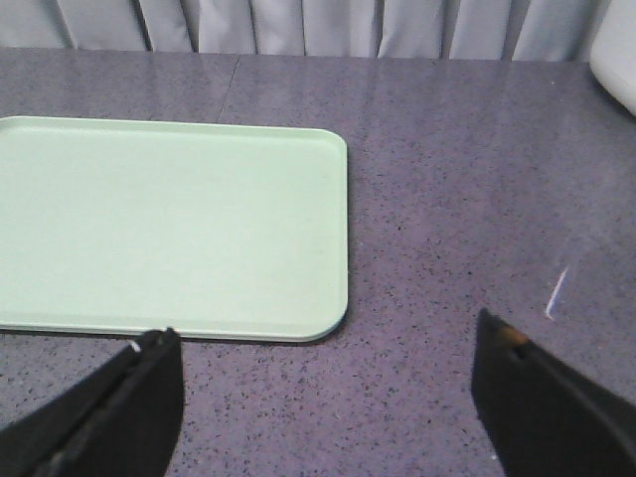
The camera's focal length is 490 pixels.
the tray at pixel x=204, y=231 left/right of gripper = left
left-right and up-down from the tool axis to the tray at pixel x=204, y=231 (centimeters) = 9.7 to the left, 7.5 down
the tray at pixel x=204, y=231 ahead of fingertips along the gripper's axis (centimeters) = 28.0
